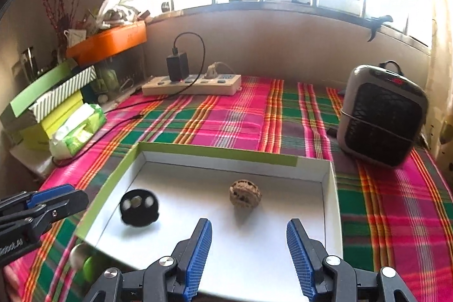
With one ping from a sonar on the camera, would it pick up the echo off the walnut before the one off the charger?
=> Yes
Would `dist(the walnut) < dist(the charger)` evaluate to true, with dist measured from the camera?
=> Yes
